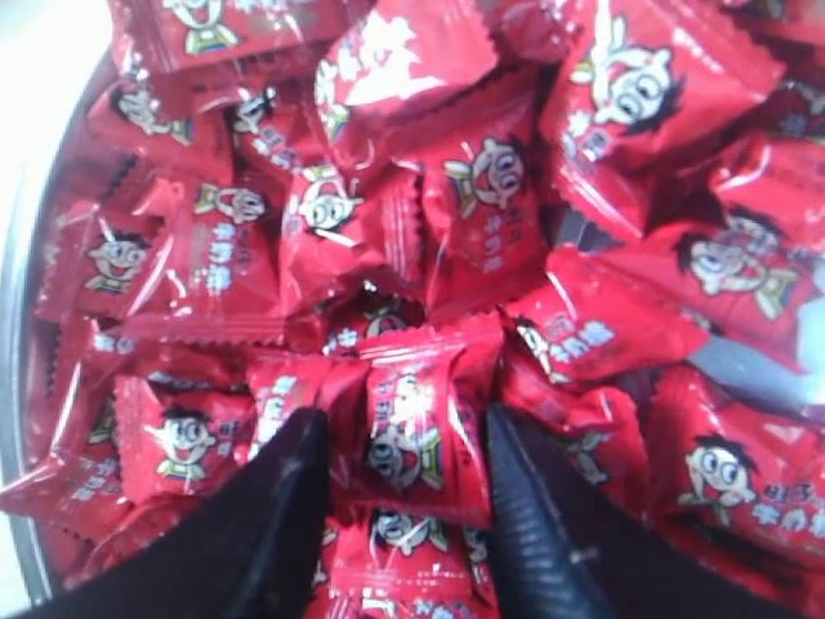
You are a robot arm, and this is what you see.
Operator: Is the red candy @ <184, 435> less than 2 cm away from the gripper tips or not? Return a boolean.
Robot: False
